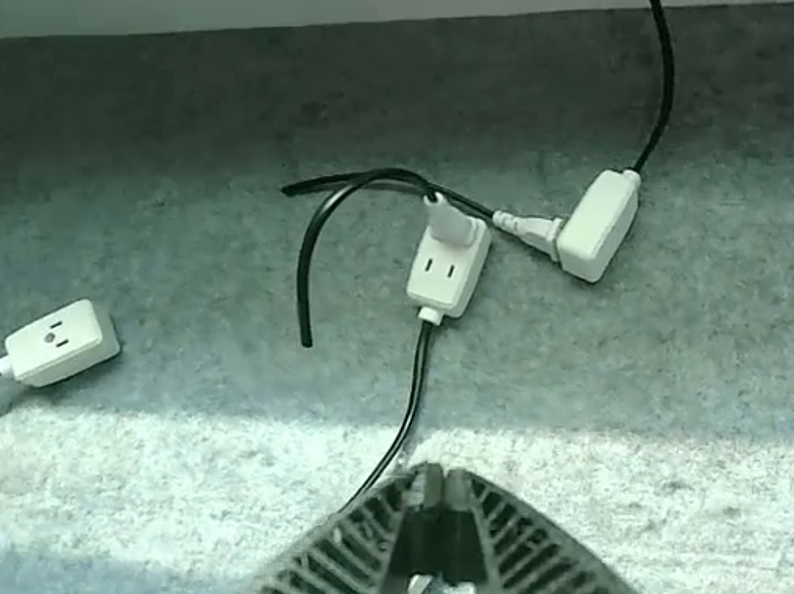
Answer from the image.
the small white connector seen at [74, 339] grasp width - 3.2 cm
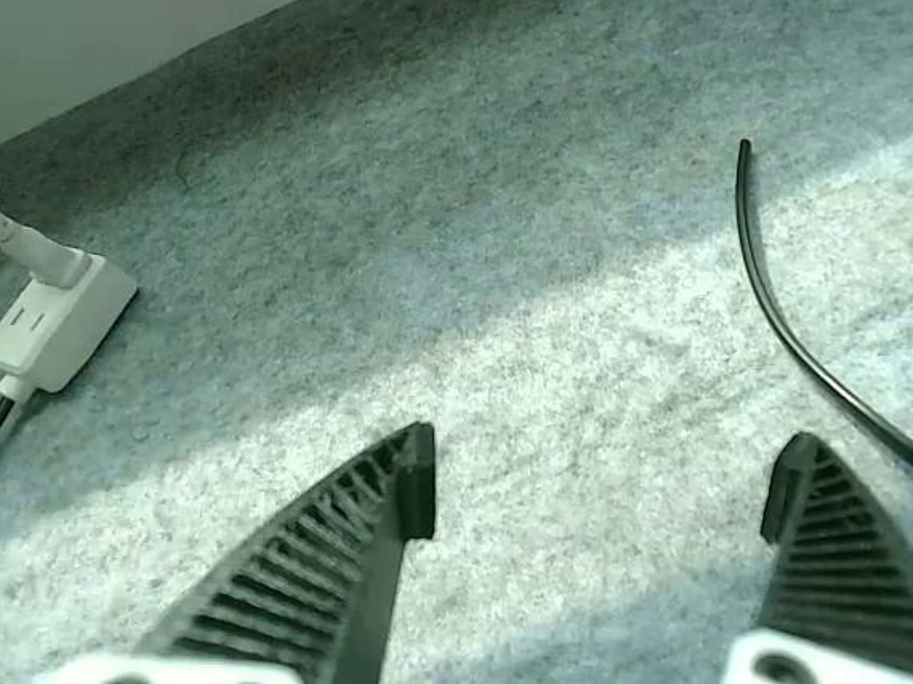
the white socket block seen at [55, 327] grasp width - 3.3 cm
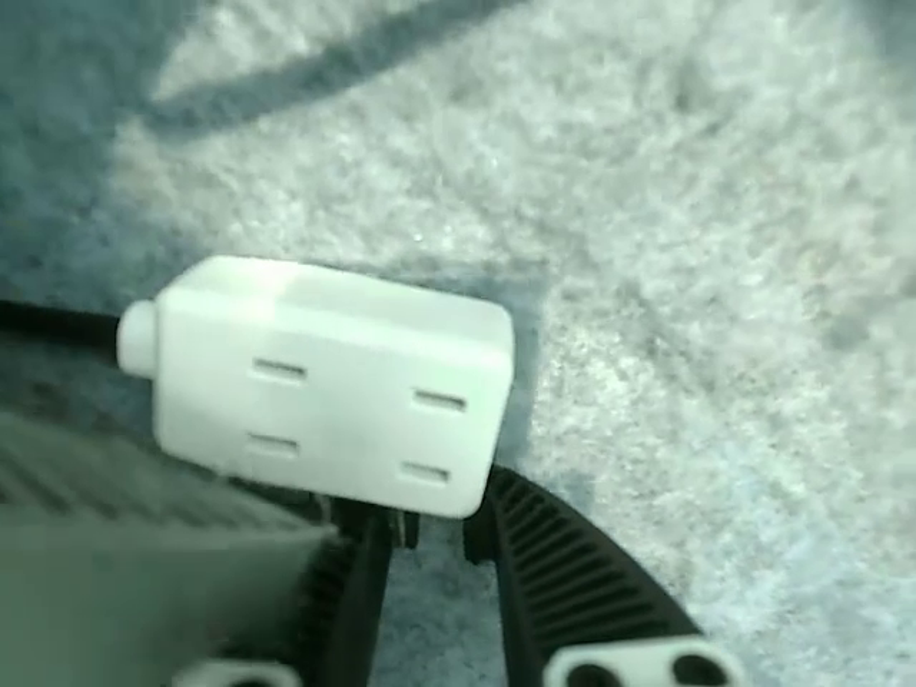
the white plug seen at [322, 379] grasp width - 3.1 cm
